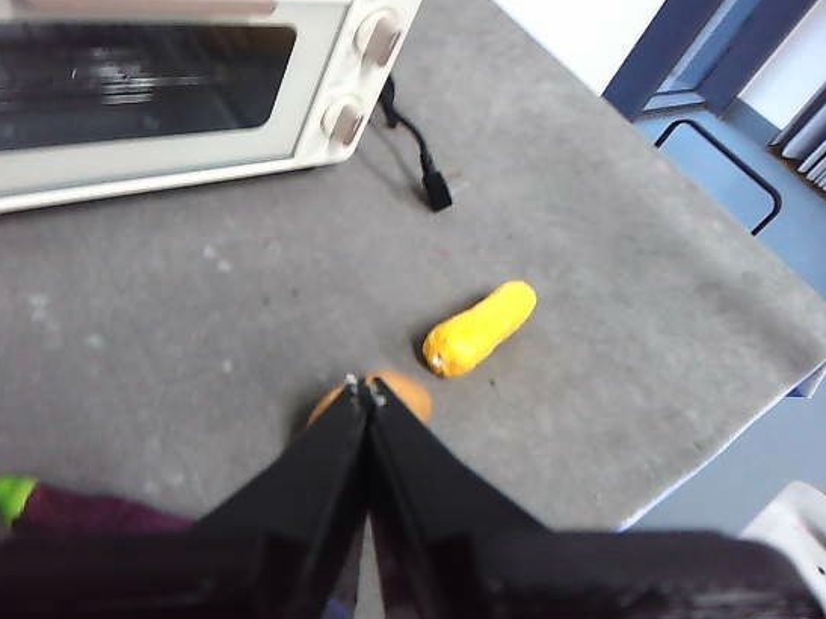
Prompt: Does the long yellow bumpy vegetable at <467, 337> measure wider than 2 centimeters across? Yes or no?
Response: yes

